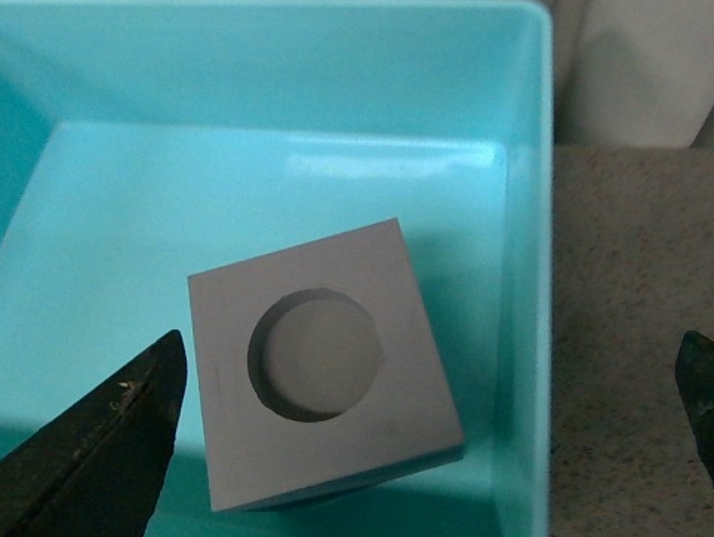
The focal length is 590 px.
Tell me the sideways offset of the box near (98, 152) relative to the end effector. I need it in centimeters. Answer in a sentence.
The off-center distance of the box near (98, 152) from the gripper centerline is 18.6cm to the left.
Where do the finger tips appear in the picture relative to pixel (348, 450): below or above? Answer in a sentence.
The finger tips appear above pixel (348, 450) in the picture.
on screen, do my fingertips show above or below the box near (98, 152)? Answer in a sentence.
In the photo, the fingertips are below the box near (98, 152).
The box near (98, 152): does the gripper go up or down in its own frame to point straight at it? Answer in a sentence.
In the gripper's frame, pointing straight at the box near (98, 152) requires the gripper to move down.
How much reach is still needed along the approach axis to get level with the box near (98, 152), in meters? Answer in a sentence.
The forward offset of the box near (98, 152) from the gripper's fingertips along the gripper's axis is 0.275m.
